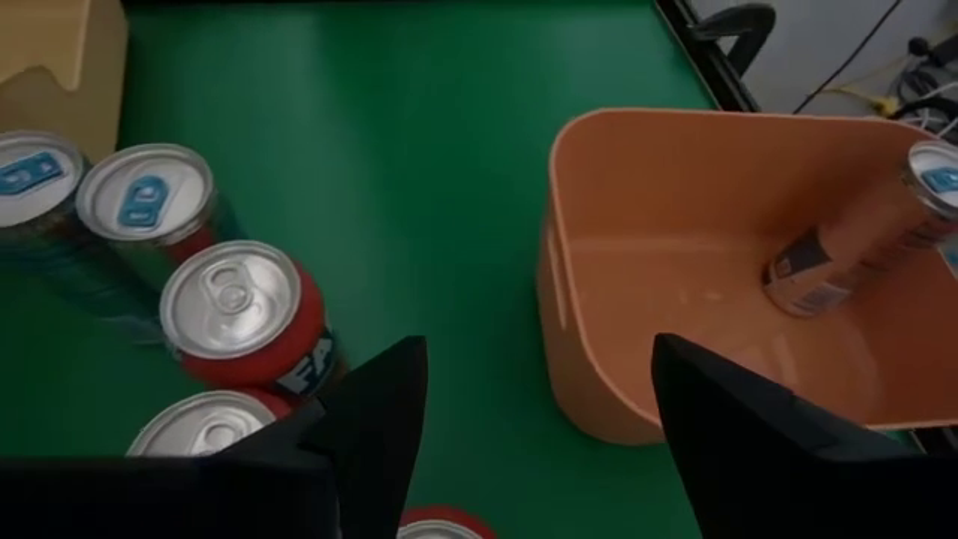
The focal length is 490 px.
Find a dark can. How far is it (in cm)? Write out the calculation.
Pixel: (151, 202)
Edges: (119, 151), (186, 258)
Apparent span = √((186 - 119)² + (258 - 151)²) = 126 px
Physical span ≈ 5.8 cm
Distance from the camera = focal length · physical span / apparent span = 490 · 5.8 / 126 = 22.6 cm
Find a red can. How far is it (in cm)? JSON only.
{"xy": [241, 301], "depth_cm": 20.1}
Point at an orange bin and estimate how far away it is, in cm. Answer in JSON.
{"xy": [686, 189], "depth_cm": 34.2}
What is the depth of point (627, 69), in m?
0.495
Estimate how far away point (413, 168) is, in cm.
39.9
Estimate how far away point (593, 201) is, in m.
0.341
